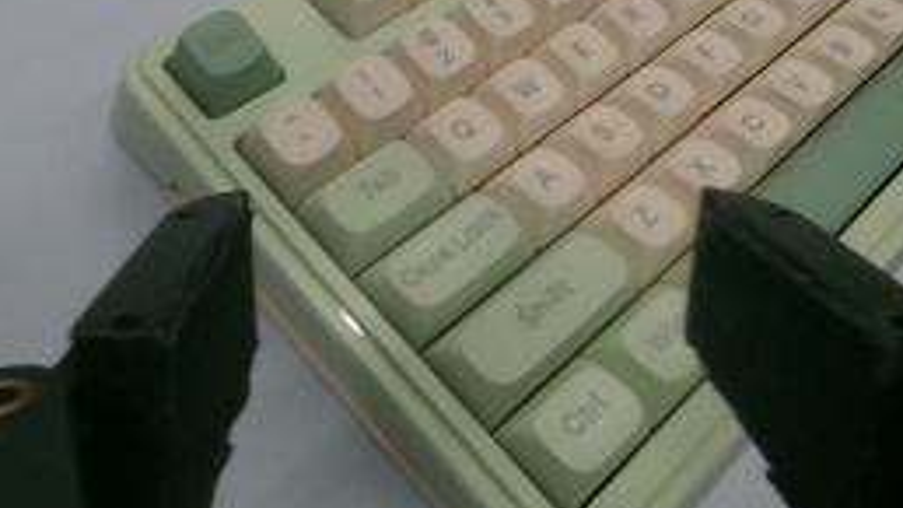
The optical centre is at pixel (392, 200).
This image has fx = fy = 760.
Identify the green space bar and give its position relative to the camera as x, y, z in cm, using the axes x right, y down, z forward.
(11.1, -1.8, 17.0)
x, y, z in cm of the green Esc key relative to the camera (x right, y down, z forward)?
(-3.4, -2.7, 15.6)
